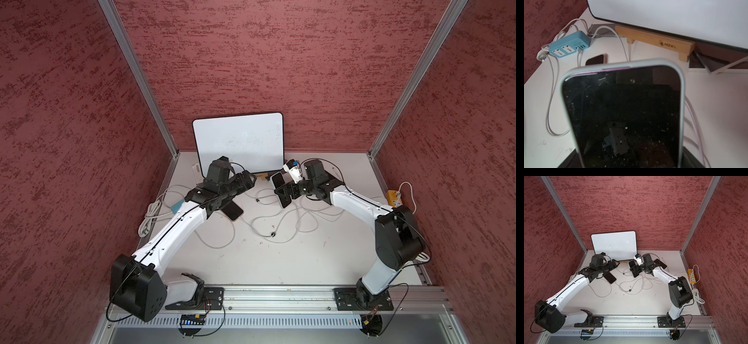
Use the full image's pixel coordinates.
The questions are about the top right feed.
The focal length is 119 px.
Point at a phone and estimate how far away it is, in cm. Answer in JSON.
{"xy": [623, 120], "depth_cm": 8.0}
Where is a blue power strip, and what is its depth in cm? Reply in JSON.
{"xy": [569, 44], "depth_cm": 41.4}
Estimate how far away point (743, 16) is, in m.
0.157
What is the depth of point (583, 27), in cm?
48.9
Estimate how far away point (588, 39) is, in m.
0.420
